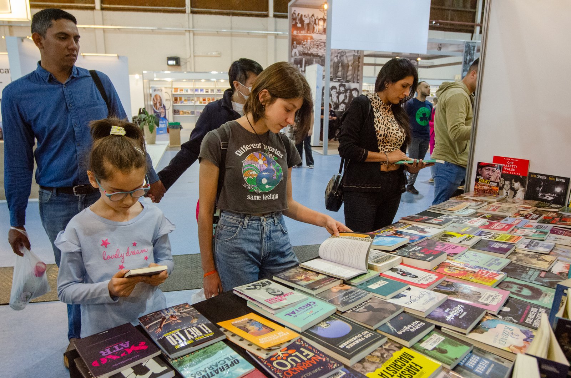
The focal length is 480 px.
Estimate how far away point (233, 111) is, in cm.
246.2
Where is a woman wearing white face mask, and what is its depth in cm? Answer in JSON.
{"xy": [215, 117], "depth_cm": 243.7}
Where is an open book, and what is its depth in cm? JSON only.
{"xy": [342, 256], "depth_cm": 160.3}
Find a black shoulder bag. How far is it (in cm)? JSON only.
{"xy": [337, 184], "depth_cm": 256.4}
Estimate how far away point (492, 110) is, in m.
2.835
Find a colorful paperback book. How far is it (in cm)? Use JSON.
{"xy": [498, 336], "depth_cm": 121.0}
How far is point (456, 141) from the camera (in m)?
3.008
